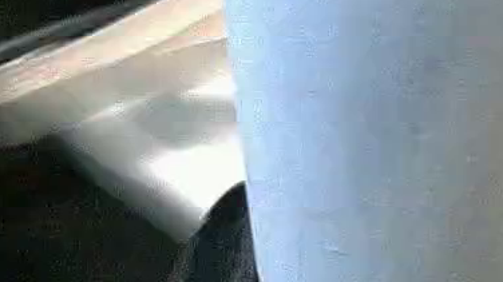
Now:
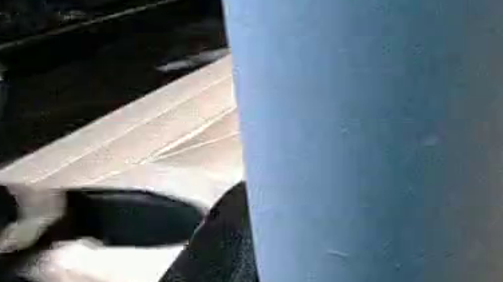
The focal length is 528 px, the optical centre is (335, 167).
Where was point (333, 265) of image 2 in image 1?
moved
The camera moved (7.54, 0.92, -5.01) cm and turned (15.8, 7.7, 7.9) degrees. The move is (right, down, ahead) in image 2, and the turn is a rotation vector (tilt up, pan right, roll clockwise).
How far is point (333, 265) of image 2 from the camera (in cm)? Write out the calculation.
Match in image 1: it moved, so can't triangulate
Depth ≈ 5.9 cm
